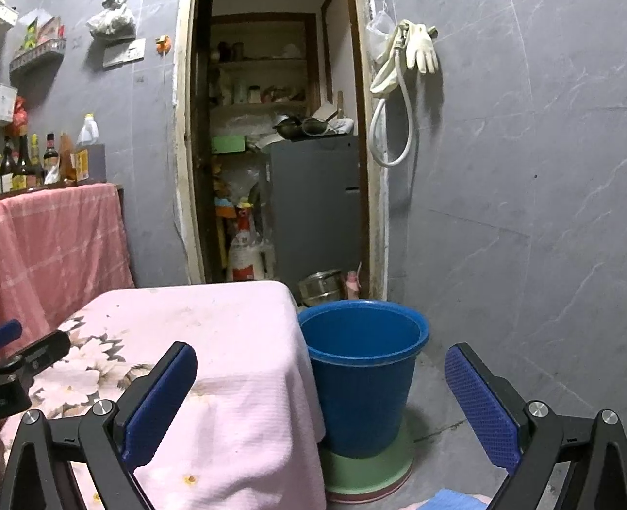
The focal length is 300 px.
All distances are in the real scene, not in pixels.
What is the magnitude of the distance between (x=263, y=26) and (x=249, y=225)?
1664 mm

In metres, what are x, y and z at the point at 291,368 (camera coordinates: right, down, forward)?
(-0.027, 0.139, 0.348)

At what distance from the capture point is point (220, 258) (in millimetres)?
1889

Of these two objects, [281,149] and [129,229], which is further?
[281,149]

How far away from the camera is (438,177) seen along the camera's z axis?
0.907 m

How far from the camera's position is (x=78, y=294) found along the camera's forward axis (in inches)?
21.06

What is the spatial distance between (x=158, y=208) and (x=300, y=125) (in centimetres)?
86.8

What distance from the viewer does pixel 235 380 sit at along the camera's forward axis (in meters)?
0.317

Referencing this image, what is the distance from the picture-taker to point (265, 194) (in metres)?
1.629

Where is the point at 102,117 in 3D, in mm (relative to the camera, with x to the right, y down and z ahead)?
(-760, -493, 787)

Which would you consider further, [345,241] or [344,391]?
[345,241]

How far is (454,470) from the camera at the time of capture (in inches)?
22.39

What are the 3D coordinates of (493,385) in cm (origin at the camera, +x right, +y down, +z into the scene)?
(5.6, 4.1, 7.5)

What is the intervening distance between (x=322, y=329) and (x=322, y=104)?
187.4 cm

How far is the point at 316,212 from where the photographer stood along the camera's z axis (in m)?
1.463

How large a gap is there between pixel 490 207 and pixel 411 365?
48.4 cm

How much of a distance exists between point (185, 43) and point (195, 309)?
3.092 ft

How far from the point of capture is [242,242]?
1.935 metres

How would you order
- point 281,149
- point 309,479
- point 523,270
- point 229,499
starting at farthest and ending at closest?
point 281,149
point 523,270
point 309,479
point 229,499

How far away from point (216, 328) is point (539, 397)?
0.747 meters

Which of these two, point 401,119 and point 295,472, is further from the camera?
point 401,119

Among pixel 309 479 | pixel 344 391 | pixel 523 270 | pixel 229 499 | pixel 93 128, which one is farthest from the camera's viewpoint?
pixel 93 128

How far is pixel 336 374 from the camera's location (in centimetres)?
46.0
